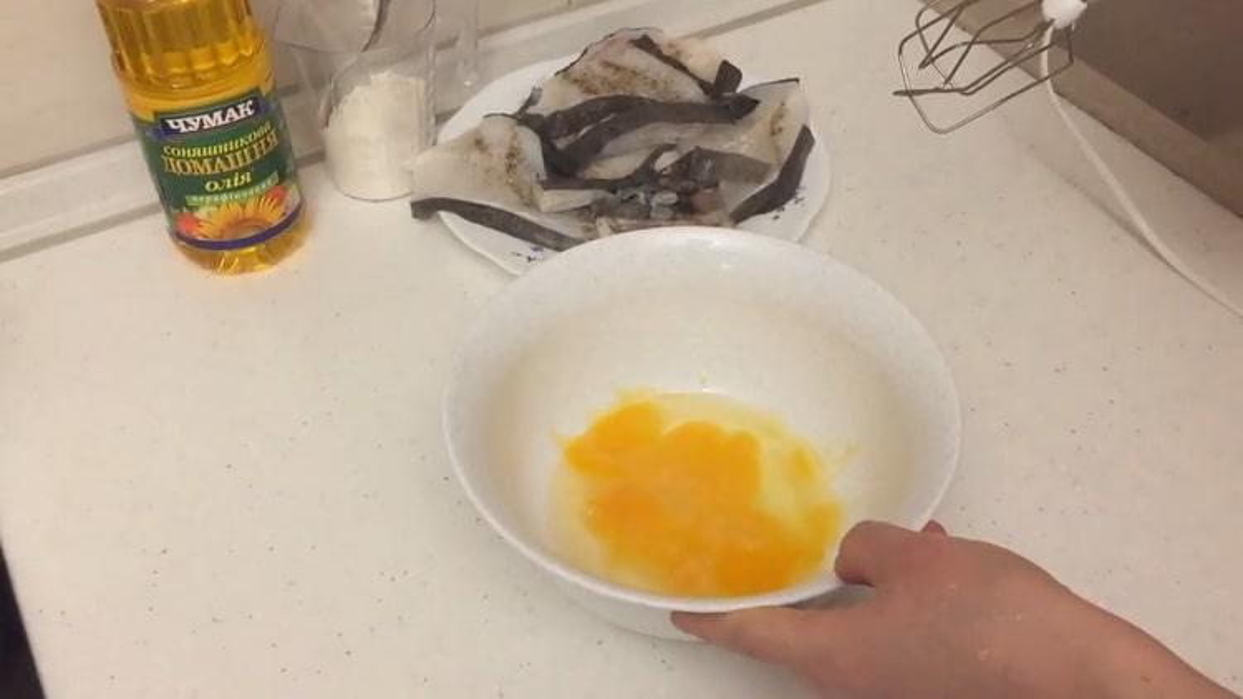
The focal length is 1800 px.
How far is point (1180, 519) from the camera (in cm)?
92.0
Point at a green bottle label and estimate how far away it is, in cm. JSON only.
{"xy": [224, 171], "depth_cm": 94.4}
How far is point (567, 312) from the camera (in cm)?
93.3
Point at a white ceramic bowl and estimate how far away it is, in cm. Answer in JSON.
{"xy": [678, 348], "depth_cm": 96.8}
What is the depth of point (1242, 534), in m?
0.92
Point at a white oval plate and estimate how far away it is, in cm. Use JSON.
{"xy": [534, 255], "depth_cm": 101.3}
